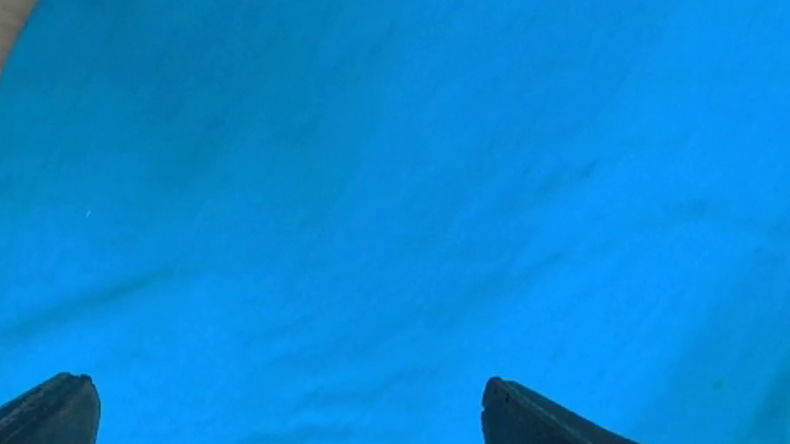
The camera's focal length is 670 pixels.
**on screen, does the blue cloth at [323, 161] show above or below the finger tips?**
The blue cloth at [323, 161] appears above the finger tips in the image.

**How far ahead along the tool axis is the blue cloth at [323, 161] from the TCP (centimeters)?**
It's 9.7 centimeters.

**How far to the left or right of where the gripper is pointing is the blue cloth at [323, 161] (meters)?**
Roughly 0.011 meters right for the blue cloth at [323, 161].

